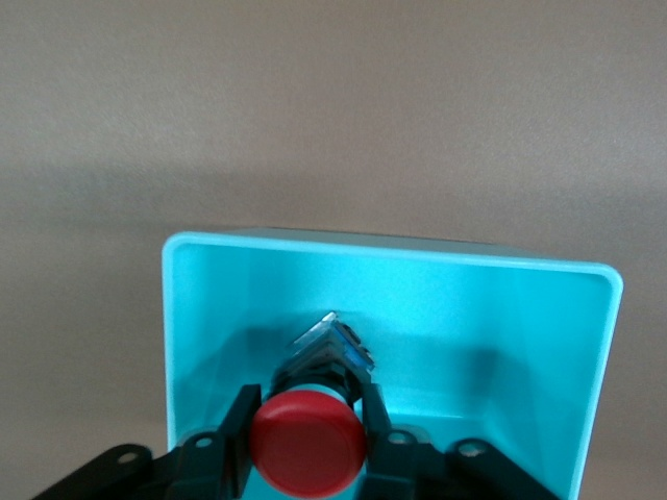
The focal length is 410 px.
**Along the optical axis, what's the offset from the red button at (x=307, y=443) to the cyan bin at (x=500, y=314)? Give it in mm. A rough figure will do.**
~65 millimeters

